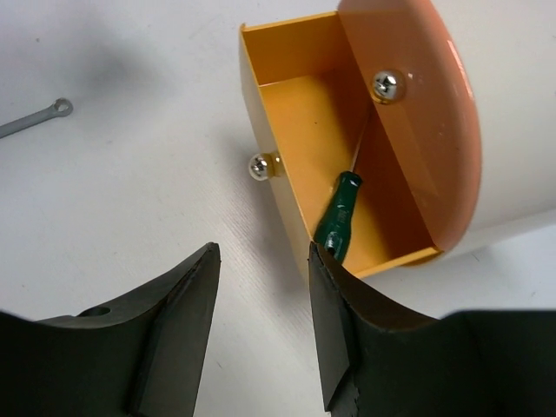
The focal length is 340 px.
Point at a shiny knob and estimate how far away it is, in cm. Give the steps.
Position in the image: (388, 82)
Endpoints: (372, 87), (405, 87)
Span in pixels = 405 − 372 = 33 px
Real span ≈ 2.1 cm
Depth = focal length × real span ÷ span in pixels = 340 × 2.1 ÷ 33 = 21.6 cm
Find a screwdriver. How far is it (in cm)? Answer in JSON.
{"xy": [333, 234], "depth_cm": 27.6}
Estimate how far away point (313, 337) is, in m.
0.370
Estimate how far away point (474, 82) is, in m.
0.180
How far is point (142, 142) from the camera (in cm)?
43.1
